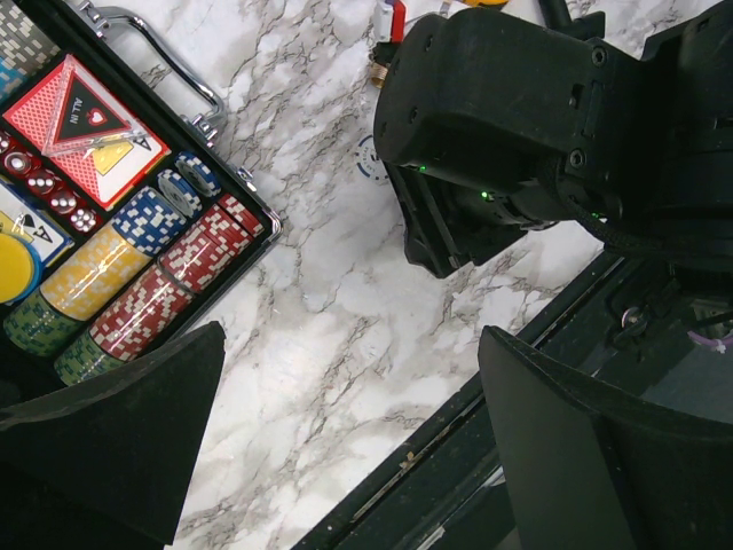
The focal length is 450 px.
From the fingertips, the distance to the metal handle located at [103, 20] comes to 325mm.
Counting only the direction the gripper points, the yellow disc located at [16, 260] is ahead of the jaw tips by 129mm.
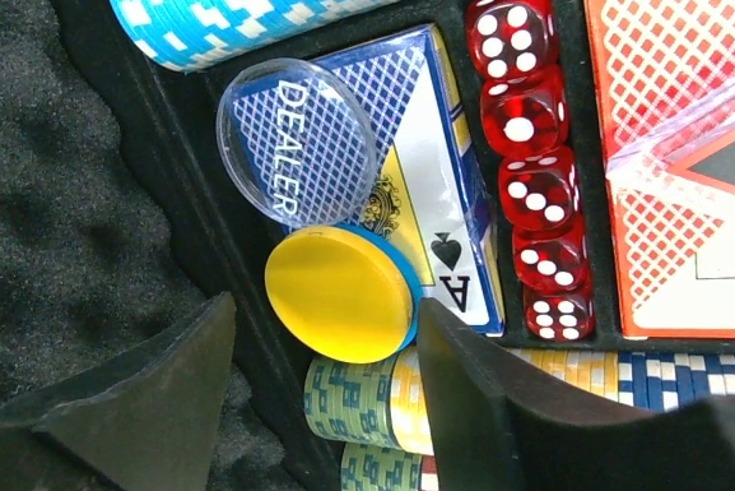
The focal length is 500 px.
From the fingertips, the distance to the yellow disc located at [339, 293] comes to 9mm.
Counting only the direction the gripper points, the red die located at [510, 22] is ahead of the jaw tips by 25mm.
